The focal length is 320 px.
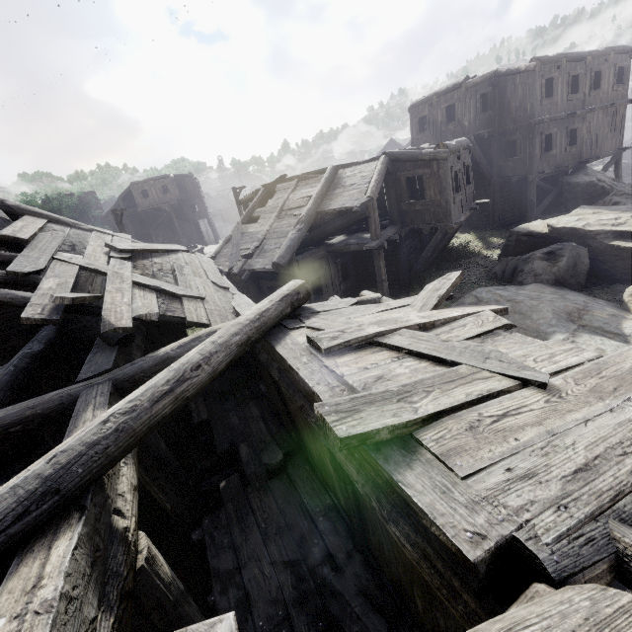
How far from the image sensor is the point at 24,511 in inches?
89.3

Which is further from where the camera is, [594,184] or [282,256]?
[594,184]

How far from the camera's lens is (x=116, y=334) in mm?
5543

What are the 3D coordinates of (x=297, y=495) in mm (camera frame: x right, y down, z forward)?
(-322, 3164, 5578)

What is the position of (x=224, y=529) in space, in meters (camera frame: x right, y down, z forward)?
(-1.52, 3.56, 5.26)

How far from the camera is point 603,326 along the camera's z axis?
7.98 meters

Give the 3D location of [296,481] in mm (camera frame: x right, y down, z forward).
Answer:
(-354, 3042, 5812)

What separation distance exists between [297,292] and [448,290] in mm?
2542

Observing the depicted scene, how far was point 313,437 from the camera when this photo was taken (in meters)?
4.81

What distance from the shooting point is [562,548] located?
1.58m

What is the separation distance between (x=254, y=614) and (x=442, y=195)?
13455 mm

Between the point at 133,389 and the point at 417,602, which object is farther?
the point at 133,389

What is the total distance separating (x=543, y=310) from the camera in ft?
29.1

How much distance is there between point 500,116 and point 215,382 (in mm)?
21737

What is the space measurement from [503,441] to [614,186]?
2272 centimetres

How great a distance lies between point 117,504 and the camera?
9.75 ft

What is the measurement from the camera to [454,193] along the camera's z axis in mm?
12961

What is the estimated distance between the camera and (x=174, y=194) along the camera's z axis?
124ft

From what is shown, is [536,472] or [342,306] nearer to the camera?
[536,472]

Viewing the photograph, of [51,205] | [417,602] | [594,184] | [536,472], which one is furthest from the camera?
[51,205]

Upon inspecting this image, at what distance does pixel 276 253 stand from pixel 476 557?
38.6 feet

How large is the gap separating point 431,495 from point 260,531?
14.0ft

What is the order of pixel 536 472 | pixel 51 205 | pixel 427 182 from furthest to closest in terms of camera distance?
pixel 51 205 > pixel 427 182 > pixel 536 472
